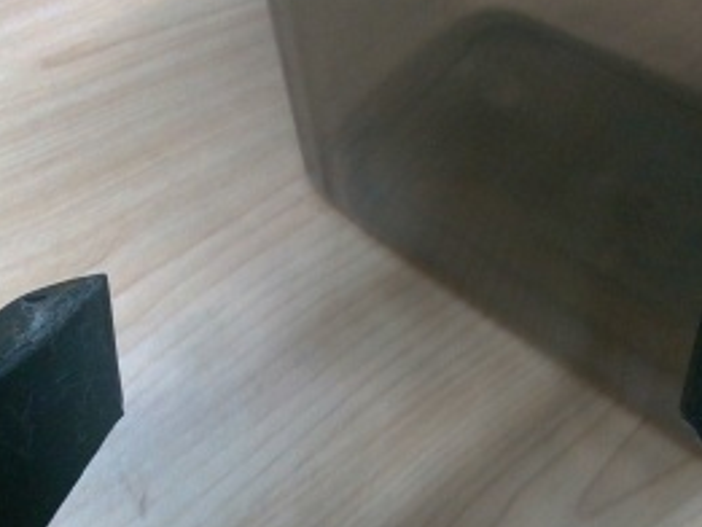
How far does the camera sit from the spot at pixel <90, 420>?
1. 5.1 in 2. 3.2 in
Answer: 2.
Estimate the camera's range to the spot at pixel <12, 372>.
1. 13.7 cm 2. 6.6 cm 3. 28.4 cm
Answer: 2.
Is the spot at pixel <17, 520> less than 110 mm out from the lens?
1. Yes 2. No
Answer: 1.
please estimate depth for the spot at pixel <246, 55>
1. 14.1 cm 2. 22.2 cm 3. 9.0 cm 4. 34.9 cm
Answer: 2.
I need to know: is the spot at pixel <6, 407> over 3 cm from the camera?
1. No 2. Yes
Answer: 2.
